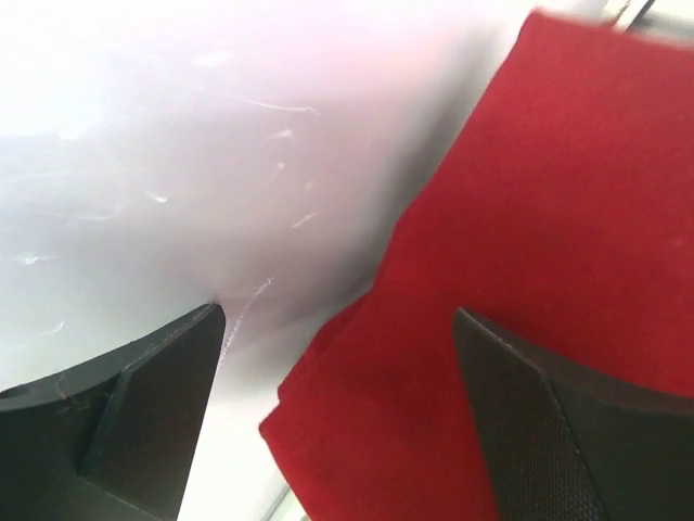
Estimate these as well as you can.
What's the approach-axis offset to the red cloth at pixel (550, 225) from the fingertips? ~1.5 centimeters
What left-right shift would put the TCP in line with the red cloth? right 6.9 centimeters
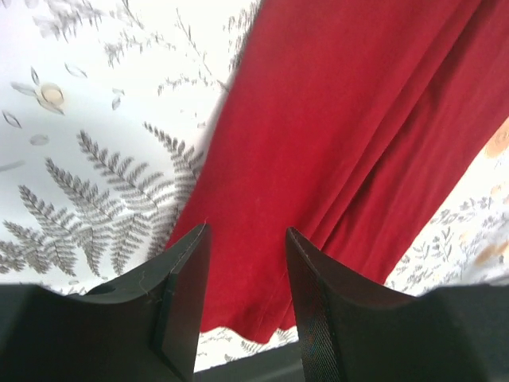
What's the approach-axis offset to the red cloth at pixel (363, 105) from the fingertips? ~8.0 centimeters
What left-right shift would put the TCP in line with the red cloth? right 7.0 centimeters
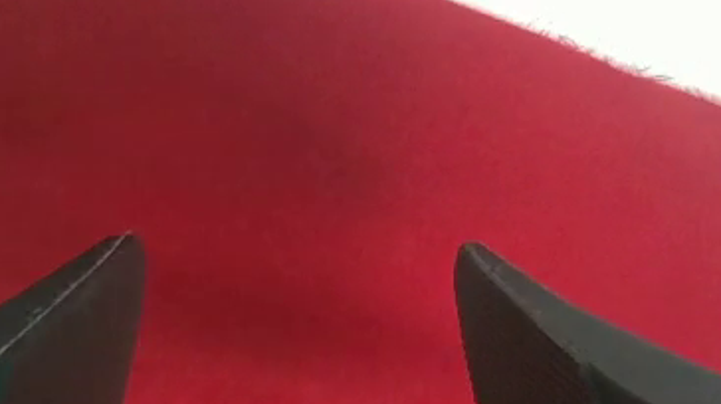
What's the approach-axis offset to the red cloth at pixel (44, 52) from the fingertips? ~3.7 centimeters
What left-right shift would put the TCP in line with the red cloth at pixel (44, 52)? left 5.1 centimeters
